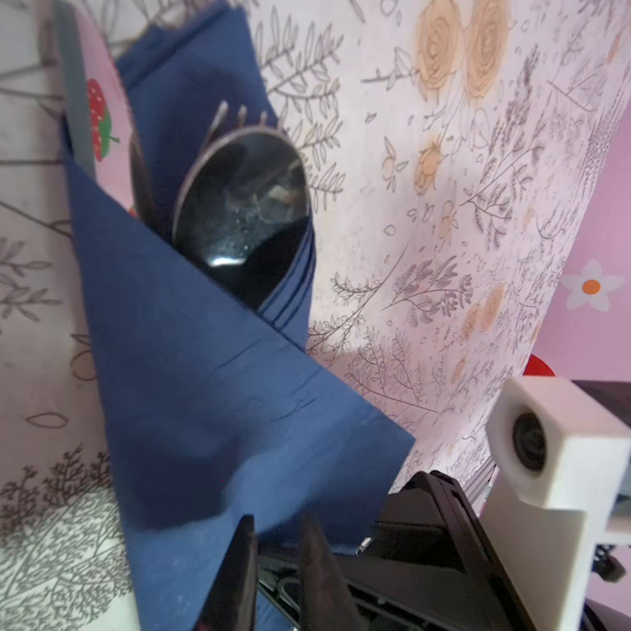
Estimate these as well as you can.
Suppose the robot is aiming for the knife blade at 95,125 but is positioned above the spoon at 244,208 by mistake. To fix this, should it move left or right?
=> Left.
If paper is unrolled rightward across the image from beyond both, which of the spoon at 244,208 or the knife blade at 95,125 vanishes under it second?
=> The spoon.
